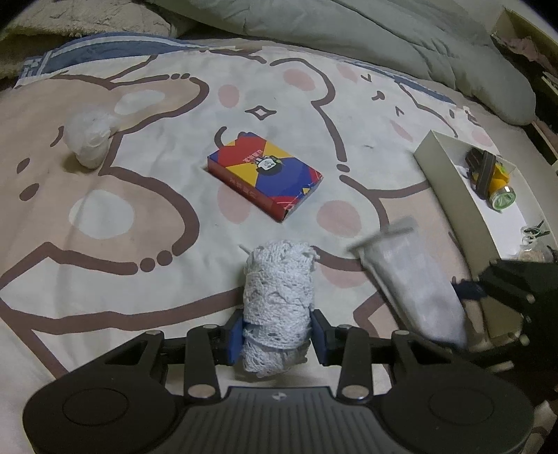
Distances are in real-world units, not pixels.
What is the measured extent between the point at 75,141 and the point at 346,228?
25.7 cm

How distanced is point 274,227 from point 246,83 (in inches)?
8.73

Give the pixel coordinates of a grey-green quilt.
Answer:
(384, 38)

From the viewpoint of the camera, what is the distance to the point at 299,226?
21.4cm

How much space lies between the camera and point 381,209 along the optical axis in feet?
0.805

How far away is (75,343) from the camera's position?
12.3 centimetres

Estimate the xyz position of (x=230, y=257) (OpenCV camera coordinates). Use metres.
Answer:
(-0.035, 0.002, 0.188)

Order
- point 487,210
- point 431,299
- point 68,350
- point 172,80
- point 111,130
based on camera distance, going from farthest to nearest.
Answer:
point 487,210, point 172,80, point 111,130, point 431,299, point 68,350

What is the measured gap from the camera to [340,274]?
202 millimetres

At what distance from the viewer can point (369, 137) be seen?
11.84 inches

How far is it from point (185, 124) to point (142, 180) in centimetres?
8.7

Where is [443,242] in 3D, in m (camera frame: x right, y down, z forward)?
(0.185, -0.014, 0.250)

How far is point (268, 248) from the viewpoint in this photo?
152mm

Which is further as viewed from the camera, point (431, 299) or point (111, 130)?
point (111, 130)

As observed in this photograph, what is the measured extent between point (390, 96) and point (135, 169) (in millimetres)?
408

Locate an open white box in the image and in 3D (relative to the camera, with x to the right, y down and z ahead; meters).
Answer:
[453, 196], at (0.211, -0.071, 0.257)

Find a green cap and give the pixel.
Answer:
(503, 199)

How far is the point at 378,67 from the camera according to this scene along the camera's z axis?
19.15 inches

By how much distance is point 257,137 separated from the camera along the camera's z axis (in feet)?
0.786

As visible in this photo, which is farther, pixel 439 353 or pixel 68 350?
pixel 68 350
